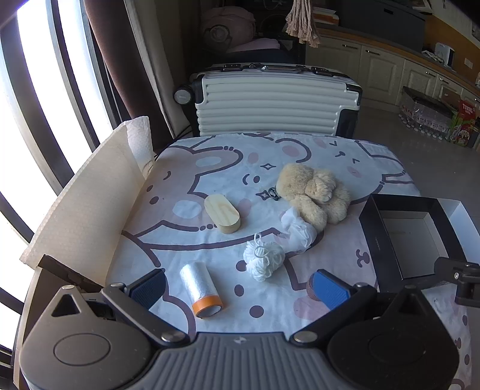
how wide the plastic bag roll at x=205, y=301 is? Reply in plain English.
roughly 0.04 m
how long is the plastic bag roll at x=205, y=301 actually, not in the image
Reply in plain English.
About 0.09 m.
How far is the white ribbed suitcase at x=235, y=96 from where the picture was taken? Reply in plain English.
Its depth is about 0.55 m.
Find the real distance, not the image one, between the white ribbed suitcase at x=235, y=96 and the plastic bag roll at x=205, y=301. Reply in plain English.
I get 0.52 m.
